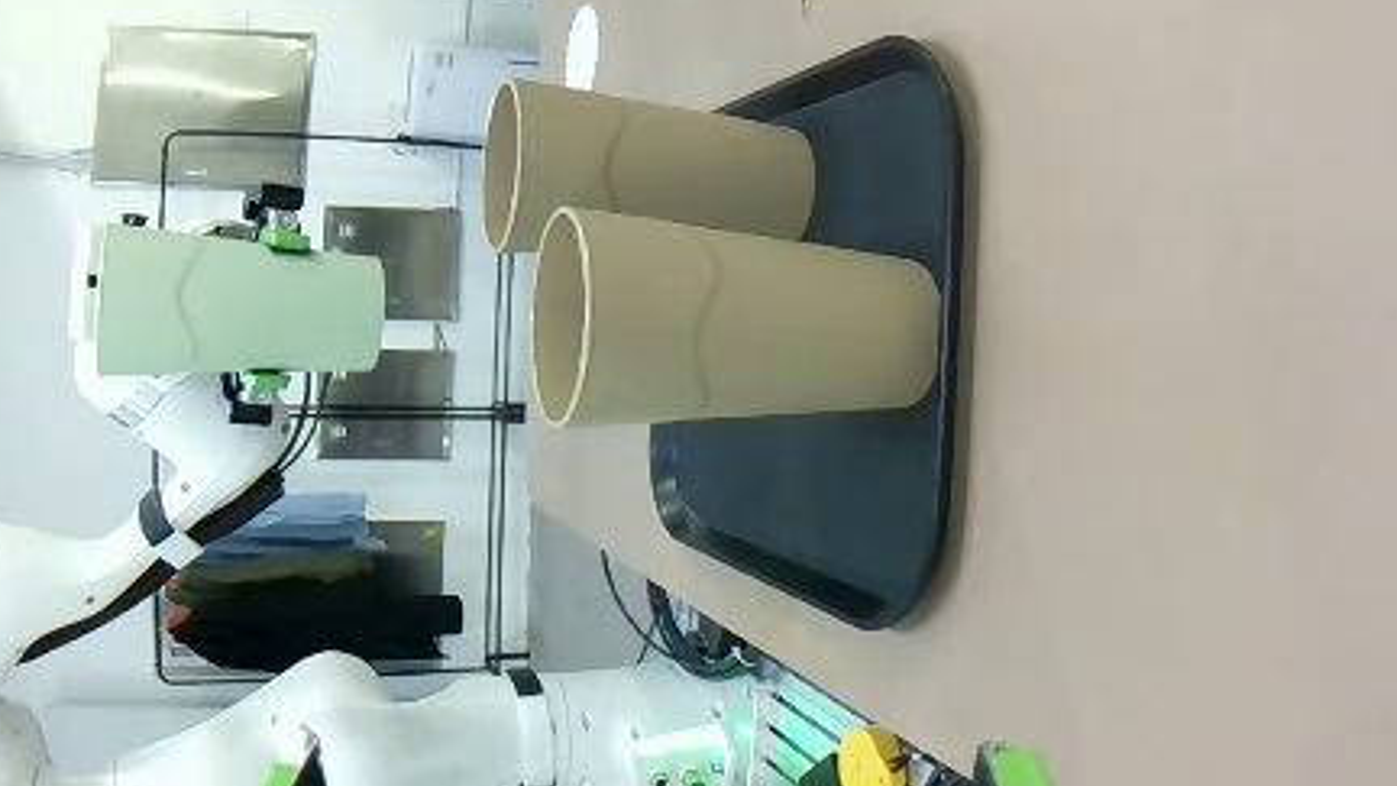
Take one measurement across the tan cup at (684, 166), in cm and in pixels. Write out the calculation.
True size: about 16.9 cm
Edges: (486, 166), (813, 166)
Size in pixels = 813 - 486 = 327 px
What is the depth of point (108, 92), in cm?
401.0
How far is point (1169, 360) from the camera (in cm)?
35.3
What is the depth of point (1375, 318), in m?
0.273
